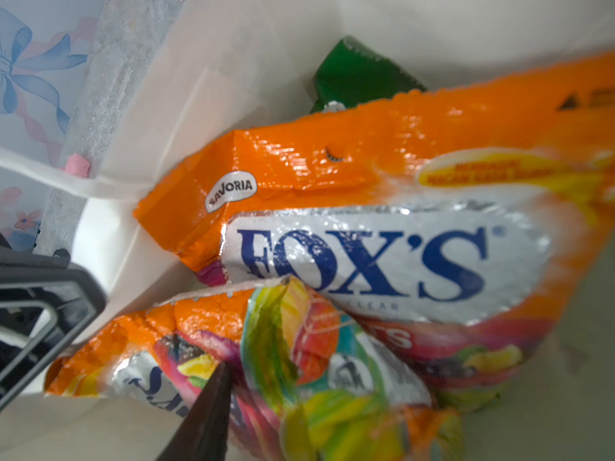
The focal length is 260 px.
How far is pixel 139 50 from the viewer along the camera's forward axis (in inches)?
14.40

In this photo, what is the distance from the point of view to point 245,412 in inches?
3.35

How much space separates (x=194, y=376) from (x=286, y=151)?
8.6cm

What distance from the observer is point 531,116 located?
7.0 cm

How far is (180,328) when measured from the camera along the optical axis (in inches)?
3.74

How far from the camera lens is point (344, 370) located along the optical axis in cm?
7.7

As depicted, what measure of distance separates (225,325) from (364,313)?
0.049 meters

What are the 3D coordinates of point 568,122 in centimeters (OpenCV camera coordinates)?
(5.8, -2.3, 6.8)

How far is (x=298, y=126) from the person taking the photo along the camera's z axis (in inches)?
3.68

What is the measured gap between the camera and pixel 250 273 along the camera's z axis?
0.346 feet

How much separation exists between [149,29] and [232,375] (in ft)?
1.576

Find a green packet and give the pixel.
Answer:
[357, 76]

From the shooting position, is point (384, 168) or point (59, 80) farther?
point (59, 80)

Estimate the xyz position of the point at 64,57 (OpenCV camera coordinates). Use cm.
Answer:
(-44.0, -29.7, 41.0)

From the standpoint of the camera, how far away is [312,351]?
0.079 meters

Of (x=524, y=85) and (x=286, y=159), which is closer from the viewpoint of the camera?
(x=524, y=85)

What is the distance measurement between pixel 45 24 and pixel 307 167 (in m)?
0.595

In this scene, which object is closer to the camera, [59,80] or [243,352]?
[243,352]
